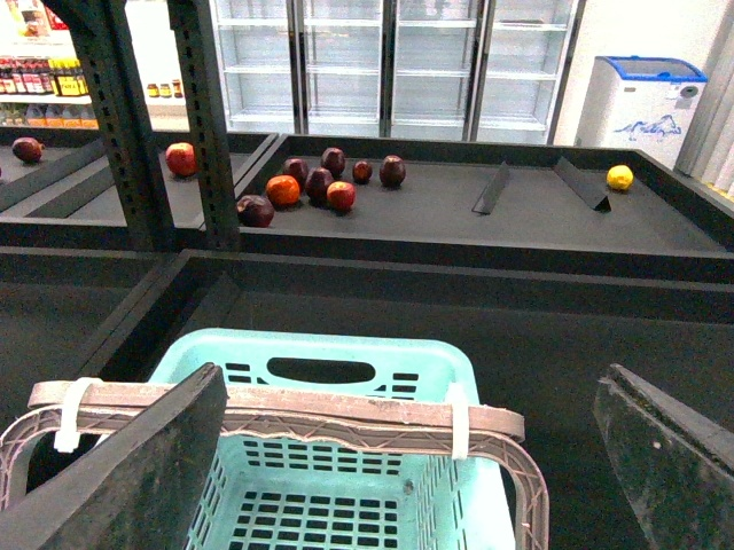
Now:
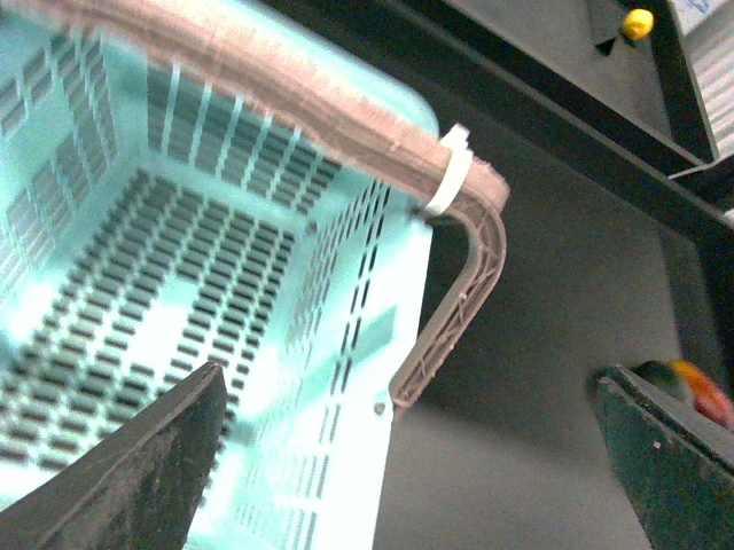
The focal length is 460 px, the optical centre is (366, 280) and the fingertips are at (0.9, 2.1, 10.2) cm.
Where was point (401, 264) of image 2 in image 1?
[483, 502]
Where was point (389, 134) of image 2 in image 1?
[397, 418]
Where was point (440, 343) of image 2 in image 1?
out of view
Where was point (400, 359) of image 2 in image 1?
out of view
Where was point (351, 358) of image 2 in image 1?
out of view
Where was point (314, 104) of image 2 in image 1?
[335, 423]
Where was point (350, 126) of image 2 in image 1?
[366, 425]
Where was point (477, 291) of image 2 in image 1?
[538, 513]
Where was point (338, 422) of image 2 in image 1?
out of view
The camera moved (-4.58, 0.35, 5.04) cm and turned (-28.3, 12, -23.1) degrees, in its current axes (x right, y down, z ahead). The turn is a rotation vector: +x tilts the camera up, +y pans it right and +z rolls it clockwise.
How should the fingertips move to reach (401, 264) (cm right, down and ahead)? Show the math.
Same point in image 1: (483, 502)
Lens distortion: small
Corrected for the turn = (483, 502) rotated by (28.3, -12, 23.1) degrees = (336, 269)
Disparity in x = 336 − 401 = -65 px
Pixels from centre = 336 − 366 = -30 px
Depth = (focal length × move right − pixels from centre × move ahead) ÷ disparity = (460 × (-4.58) − (-30) × 5.04) ÷ (-65) = (-2106.8 − (-151.2)) ÷ (-65) = -1955.6 ÷ (-65) = 30.1 cm
Right of the camera = (x − centre x) × depth ÷ focal length = (401 − 366) × 30.1 ÷ 460 = 2.3 cm
Down from the camera = (y − centre y) × depth ÷ focal length = (264 − 280) × 30.1 ÷ 460 = -1.0 cm
From the fingertips = (right, down, depth) − fingertips = (2.3, -1.0, 30.1) − (0.9, 2.1, 10.2) = (1.4, -3.1, 19.9) cm
Between the fingers? no
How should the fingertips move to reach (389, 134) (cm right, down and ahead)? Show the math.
Same point in image 1: (397, 418)
Lens distortion: small
Corrected for the turn = (397, 418) rotated by (28.3, -12, 23.1) degrees = (291, 172)
Disparity in x = 291 − 389 = -98 px
Pixels from centre = 291 − 366 = -75 px
Depth = (focal length × move right − pixels from centre × move ahead) ÷ disparity = (460 × (-4.58) − (-75) × 5.04) ÷ (-98) = (-2106.8 − (-378)) ÷ (-98) = -1728.8 ÷ (-98) = 17.6 cm
Right of the camera = (x − centre x) × depth ÷ focal length = (389 − 366) × 17.6 ÷ 460 = 0.9 cm
Down from the camera = (y − centre y) × depth ÷ focal length = (134 − 280) × 17.6 ÷ 460 = -5.6 cm
From the fingertips = (right, down, depth) − fingertips = (0.9, -5.6, 17.6) − (0.9, 2.1, 10.2) = (0.0, -7.7, 7.4) cm
Between the fingers? no
